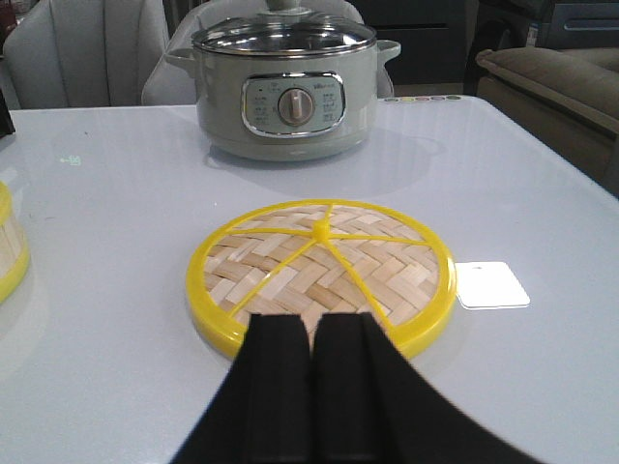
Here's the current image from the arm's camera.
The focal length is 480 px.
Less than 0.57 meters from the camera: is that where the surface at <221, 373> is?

yes

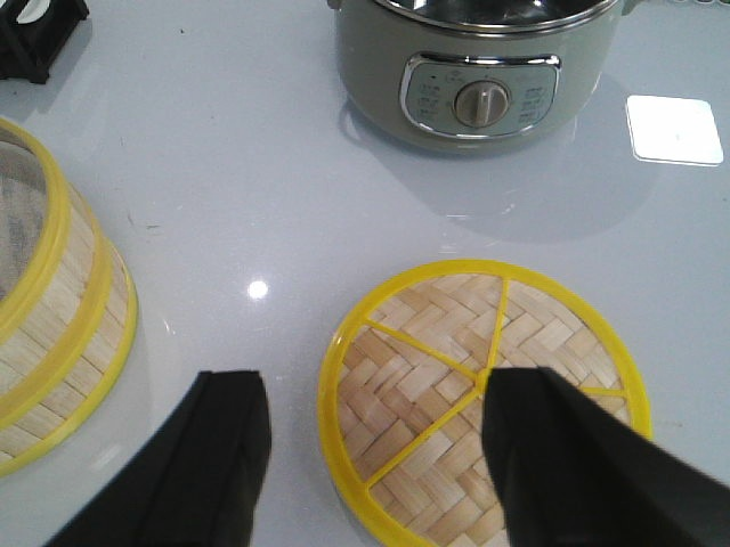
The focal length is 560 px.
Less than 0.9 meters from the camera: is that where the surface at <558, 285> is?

yes

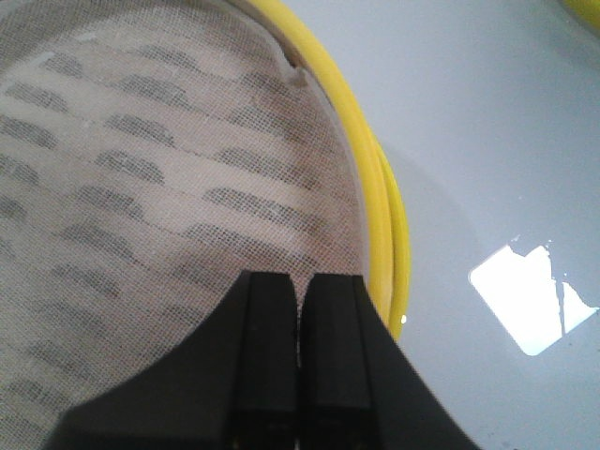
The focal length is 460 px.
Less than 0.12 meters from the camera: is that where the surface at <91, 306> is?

no

